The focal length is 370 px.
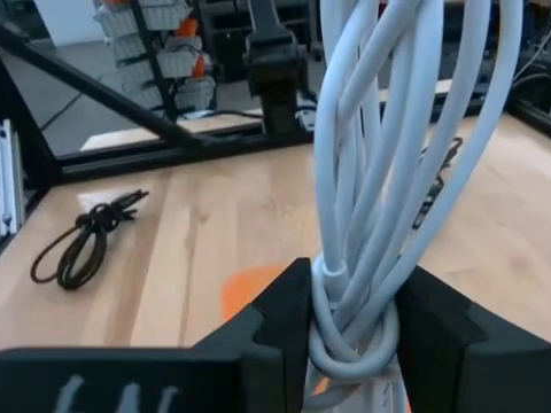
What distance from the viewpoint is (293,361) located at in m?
0.07

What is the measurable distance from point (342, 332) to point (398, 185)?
39 mm

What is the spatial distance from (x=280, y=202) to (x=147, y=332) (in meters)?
0.20

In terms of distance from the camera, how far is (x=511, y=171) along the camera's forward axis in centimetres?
42.0

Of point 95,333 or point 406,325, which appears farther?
point 95,333

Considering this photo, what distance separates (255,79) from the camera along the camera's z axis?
20.19 inches

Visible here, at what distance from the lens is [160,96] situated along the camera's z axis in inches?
89.80

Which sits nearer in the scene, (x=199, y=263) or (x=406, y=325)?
(x=406, y=325)

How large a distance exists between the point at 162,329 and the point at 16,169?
32.9 cm

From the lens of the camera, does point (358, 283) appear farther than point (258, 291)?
No

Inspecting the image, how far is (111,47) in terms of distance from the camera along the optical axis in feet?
6.93

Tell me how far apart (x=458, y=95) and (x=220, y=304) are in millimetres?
287

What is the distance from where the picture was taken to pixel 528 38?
305.4cm

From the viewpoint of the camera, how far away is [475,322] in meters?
0.06

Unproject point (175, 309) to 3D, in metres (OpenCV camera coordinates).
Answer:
(-0.087, 0.089, 0.330)

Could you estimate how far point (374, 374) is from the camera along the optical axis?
0.278ft

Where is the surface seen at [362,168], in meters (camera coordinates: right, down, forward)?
(0.020, -0.009, 0.085)

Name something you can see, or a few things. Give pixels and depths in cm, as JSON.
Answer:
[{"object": "coil", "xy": [354, 327], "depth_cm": 8.7}]
